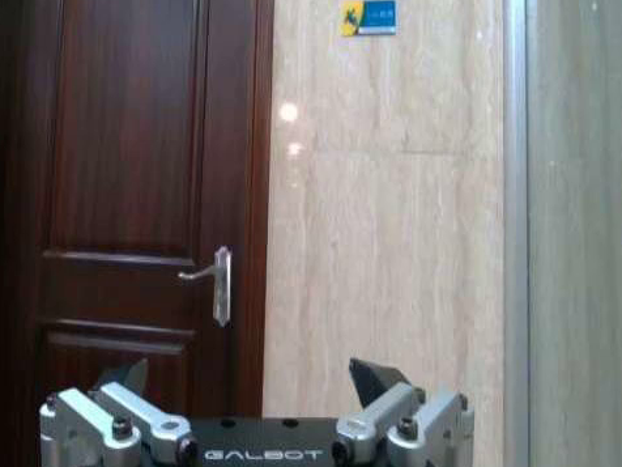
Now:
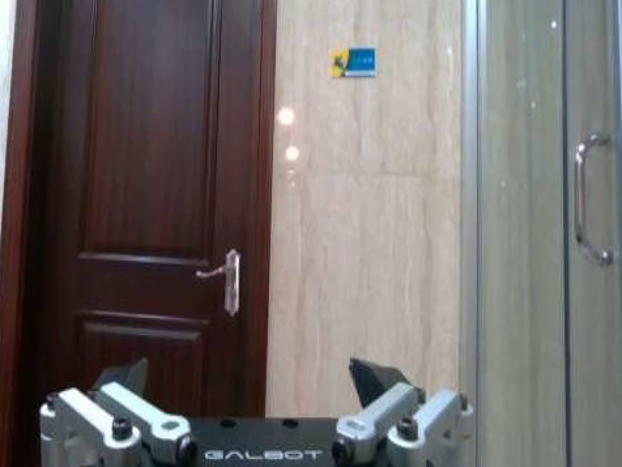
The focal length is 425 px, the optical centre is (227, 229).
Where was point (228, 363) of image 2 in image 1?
[217, 382]
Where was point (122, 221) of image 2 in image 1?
[92, 213]
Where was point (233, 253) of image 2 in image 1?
[223, 250]
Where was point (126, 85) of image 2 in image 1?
[98, 53]
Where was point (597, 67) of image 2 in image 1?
out of view
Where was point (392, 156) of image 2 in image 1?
[418, 130]
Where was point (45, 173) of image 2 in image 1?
[3, 156]
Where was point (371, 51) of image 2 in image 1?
[391, 3]
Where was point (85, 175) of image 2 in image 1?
[50, 159]
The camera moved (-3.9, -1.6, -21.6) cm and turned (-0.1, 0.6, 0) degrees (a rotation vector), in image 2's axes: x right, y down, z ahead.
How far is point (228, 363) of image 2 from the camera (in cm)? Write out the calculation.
Same point in image 1: (217, 382)
Lens distortion: small, but non-square pixels can throw off triangulation
Depth ≈ 127.1 cm
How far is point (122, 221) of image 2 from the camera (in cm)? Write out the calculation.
Same point in image 1: (92, 213)
Lens distortion: small
Corrected for the turn = (92, 213) rotated by (0.1, -0.6, 0) degrees = (87, 212)
Shift in x = 87 - 122 = -35 px
Pixels from centre = 87 - 227 = -140 px
Depth = (focal length * move right - pixels from centre * move ahead) / shift = (425 * (-3.9) - (-140) * (-21.6)) / (-35) = (-1657.5 - 3024) / (-35) = -4681.5 / (-35) = 133.8 cm
